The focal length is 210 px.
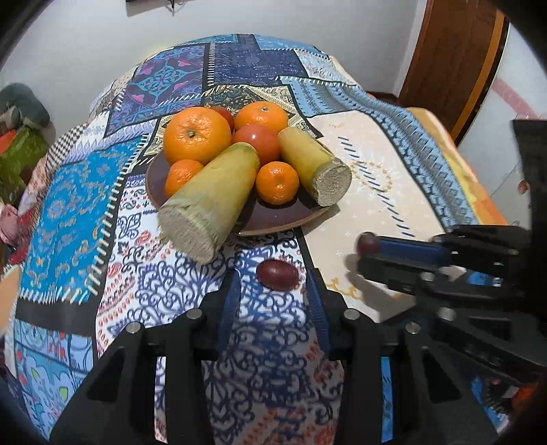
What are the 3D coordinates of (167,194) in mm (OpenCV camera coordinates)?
(-83, -20, 147)

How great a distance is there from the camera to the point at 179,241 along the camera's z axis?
0.10 meters

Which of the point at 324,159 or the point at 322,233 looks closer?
the point at 324,159

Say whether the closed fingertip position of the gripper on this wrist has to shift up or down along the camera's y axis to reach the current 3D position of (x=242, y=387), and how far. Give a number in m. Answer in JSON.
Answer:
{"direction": "down", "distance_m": 0.059}

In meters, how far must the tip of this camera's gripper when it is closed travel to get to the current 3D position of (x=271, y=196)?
0.06

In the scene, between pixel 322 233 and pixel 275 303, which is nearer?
pixel 275 303

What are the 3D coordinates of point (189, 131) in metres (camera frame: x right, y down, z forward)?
(-0.073, -0.076, 0.157)

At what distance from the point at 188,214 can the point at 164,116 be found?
0.967ft

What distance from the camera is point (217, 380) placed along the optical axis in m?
0.09

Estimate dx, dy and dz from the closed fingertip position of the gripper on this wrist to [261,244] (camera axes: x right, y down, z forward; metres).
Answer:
(-0.010, -0.017, 0.024)

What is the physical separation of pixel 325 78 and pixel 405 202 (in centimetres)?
34.7

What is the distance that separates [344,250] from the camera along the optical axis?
159mm

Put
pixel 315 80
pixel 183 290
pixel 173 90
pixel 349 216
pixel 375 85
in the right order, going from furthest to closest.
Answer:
pixel 375 85
pixel 315 80
pixel 173 90
pixel 349 216
pixel 183 290

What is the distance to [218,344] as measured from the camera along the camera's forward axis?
0.07 m

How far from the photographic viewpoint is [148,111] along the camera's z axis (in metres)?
0.29

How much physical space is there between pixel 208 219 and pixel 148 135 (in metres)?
0.26

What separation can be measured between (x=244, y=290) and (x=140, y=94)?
0.43 m

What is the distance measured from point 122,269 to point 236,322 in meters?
0.11

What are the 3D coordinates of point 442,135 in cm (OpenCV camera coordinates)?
(28.6, -14.5, 25.0)

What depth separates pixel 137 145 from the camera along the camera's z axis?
0.24m

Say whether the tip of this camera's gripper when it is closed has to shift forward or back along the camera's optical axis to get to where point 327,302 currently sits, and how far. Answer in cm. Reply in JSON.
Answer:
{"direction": "back", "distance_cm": 4.4}

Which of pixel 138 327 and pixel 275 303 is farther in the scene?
pixel 275 303

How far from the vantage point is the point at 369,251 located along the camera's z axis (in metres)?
0.12

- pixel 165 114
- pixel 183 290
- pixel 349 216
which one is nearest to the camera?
pixel 183 290

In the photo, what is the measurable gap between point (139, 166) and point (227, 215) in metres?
0.17

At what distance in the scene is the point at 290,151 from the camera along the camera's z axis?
0.595ft

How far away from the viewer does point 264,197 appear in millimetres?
163
